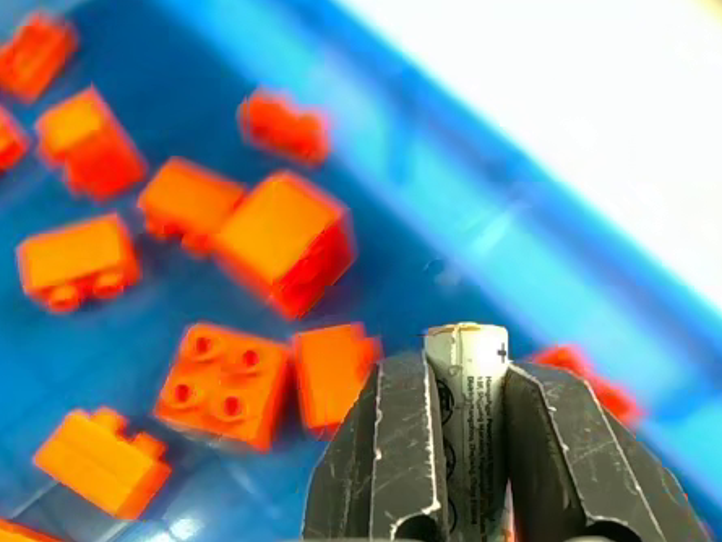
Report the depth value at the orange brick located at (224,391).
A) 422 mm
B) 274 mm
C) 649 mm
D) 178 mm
D
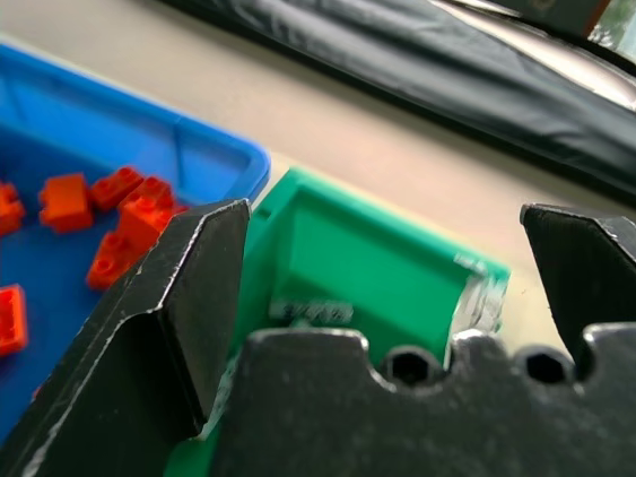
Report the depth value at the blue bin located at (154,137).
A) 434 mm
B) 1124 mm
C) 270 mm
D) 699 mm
C
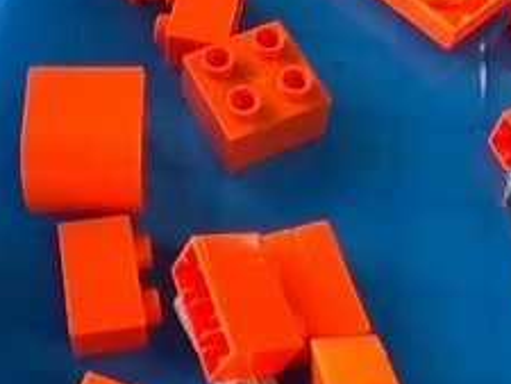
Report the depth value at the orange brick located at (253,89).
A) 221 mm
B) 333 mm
A
